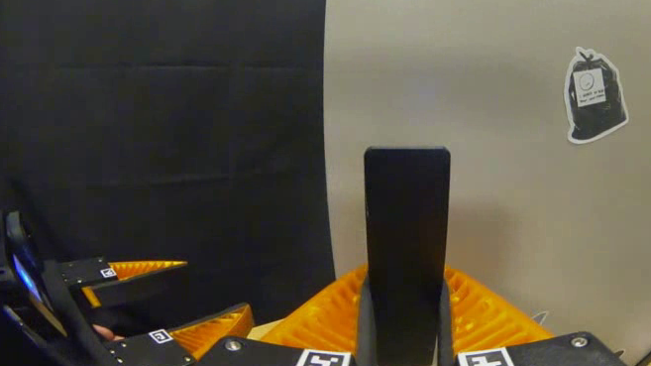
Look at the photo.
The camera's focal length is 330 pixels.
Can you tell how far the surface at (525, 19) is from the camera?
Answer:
It's 107 mm away.
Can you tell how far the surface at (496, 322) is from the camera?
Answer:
It's 90 mm away.
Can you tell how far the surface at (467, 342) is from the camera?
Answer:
It's 84 mm away.
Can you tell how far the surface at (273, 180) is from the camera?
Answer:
It's 653 mm away.
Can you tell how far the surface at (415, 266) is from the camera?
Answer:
It's 118 mm away.
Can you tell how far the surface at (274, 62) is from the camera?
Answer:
It's 596 mm away.
